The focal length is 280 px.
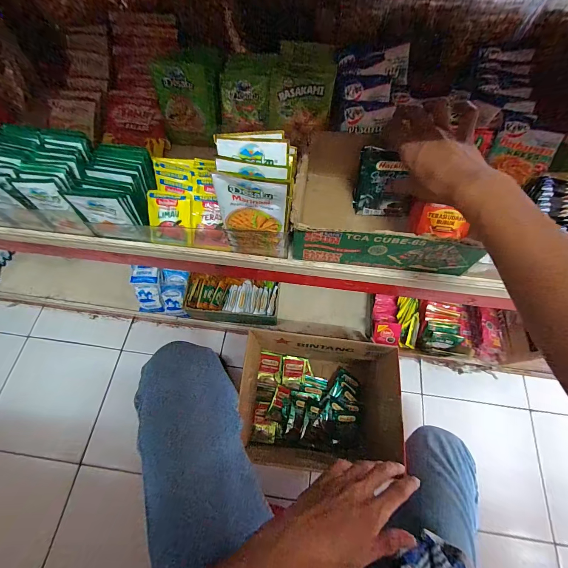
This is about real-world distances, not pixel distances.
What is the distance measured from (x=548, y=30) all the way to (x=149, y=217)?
0.715m

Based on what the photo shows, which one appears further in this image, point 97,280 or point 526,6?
point 97,280

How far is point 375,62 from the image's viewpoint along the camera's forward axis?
49.5cm

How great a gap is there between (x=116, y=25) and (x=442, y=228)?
67.4 centimetres

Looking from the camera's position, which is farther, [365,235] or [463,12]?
[463,12]

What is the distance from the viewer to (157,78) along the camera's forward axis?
448mm

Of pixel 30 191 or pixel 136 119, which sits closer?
pixel 30 191

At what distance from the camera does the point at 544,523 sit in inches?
27.05

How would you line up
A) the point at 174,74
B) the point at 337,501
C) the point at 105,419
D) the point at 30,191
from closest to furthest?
the point at 337,501, the point at 30,191, the point at 174,74, the point at 105,419

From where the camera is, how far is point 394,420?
22.16 inches

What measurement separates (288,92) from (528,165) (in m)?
0.399

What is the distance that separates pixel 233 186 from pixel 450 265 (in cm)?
30.8

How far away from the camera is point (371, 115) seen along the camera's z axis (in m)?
0.488

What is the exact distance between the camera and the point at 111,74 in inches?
21.12

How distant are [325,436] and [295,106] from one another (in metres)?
0.748

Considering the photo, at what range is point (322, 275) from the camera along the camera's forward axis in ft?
1.408

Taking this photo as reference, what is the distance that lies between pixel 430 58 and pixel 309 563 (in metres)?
0.738

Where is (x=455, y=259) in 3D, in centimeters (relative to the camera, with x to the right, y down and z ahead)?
(23.1, -3.2, 38.2)

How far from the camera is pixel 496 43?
48.8cm

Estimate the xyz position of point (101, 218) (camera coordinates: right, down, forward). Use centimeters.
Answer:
(-26.3, -9.4, 41.0)

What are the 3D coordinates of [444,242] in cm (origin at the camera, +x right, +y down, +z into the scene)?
(19.8, -5.1, 35.0)

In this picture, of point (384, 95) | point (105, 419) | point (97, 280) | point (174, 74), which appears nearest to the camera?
point (174, 74)

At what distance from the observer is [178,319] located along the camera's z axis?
835 millimetres
